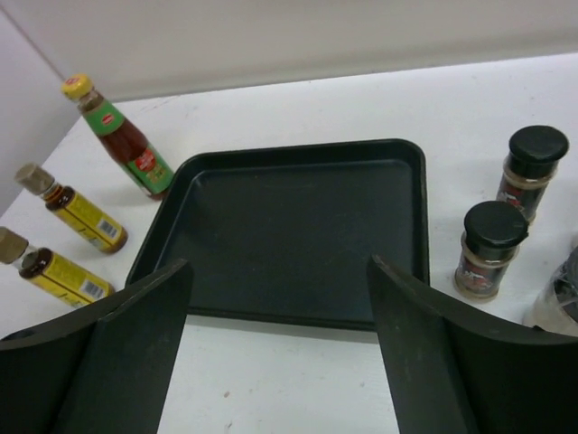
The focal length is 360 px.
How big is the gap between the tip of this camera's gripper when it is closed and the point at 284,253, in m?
0.265

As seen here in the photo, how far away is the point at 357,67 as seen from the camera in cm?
60.2

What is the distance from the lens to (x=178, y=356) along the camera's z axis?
376 millimetres

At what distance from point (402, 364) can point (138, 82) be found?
2.669 ft

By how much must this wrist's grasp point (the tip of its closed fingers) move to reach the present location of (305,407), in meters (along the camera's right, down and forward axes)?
(0.018, 0.147, 0.165)

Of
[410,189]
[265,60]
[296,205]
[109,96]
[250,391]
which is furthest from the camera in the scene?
[109,96]

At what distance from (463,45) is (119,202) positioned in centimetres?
57.6

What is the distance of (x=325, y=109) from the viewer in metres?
0.542

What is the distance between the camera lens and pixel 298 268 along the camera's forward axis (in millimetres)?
396

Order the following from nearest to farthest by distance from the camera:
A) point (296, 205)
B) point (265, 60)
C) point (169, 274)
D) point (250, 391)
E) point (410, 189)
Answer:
point (169, 274) < point (250, 391) < point (410, 189) < point (296, 205) < point (265, 60)

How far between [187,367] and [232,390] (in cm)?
5.8

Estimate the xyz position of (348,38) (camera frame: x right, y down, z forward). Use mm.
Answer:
(91, -288, 560)

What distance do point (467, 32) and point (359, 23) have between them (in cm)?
15.5

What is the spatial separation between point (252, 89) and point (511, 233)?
0.508 meters

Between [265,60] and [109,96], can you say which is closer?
[265,60]

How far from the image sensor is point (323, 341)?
34.4 centimetres

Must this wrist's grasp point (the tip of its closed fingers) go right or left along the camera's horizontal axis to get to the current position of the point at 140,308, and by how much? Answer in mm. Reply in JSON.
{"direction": "left", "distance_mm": 38}

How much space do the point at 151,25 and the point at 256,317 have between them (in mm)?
563

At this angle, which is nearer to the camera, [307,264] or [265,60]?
[307,264]

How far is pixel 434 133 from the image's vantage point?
45.6 centimetres

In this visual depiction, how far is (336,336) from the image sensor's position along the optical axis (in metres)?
0.343

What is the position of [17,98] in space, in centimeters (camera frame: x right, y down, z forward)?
(-54.3, -24.2, 69.8)

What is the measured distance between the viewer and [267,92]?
0.611m

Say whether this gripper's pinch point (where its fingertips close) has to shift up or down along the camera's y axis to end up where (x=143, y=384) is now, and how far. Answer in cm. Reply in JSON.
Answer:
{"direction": "down", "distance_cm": 2.8}

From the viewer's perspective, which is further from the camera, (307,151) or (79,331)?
(307,151)

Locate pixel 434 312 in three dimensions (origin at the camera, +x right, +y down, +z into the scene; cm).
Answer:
(3.5, 2.2, 8.5)

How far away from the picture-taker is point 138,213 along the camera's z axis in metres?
0.525
